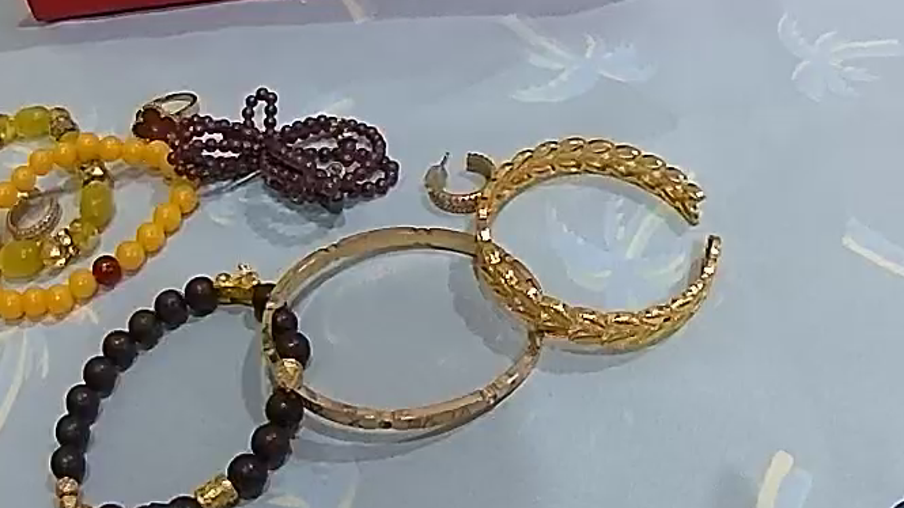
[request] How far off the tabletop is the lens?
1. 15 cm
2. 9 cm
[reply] 1. 15 cm
